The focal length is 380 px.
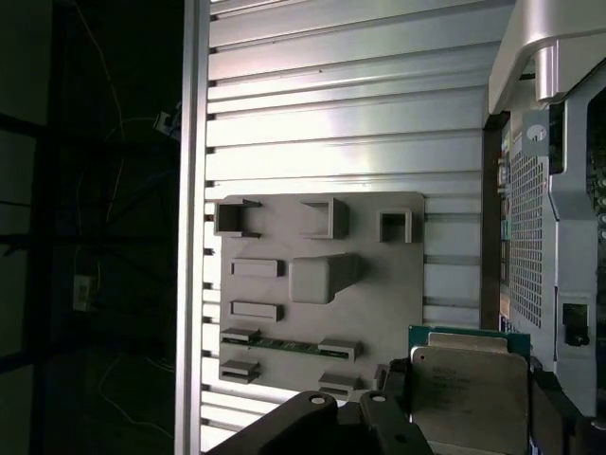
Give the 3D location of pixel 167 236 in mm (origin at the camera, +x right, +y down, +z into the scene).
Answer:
(-508, 7, 1420)

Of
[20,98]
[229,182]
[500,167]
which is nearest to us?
[500,167]

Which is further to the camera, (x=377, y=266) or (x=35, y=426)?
(x=35, y=426)

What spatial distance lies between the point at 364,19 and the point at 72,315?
1.68 m

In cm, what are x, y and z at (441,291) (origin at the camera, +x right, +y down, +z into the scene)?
(12.4, 5.0, 33.1)

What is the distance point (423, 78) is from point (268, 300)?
0.852 feet

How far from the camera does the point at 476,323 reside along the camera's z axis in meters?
0.32

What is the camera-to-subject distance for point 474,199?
0.32 m

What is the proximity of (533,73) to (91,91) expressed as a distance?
1.76 metres

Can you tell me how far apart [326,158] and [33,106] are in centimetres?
159.1

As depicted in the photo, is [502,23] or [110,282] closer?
[502,23]

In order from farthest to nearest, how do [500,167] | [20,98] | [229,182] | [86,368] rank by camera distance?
[86,368] → [20,98] → [229,182] → [500,167]

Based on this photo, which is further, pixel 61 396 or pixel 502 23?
pixel 61 396

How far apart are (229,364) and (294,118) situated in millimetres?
260

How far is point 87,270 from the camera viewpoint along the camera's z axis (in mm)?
1553

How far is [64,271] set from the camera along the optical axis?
1594mm

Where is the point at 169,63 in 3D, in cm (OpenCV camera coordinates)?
(-50.4, -65.8, 143.0)

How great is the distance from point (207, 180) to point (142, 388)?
1.32m

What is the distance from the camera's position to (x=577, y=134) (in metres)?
0.19

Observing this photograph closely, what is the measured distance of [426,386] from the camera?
0.15m

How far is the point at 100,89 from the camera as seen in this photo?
153.9 cm

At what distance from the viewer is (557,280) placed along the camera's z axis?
0.18 meters

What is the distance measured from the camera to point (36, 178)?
1.57 m
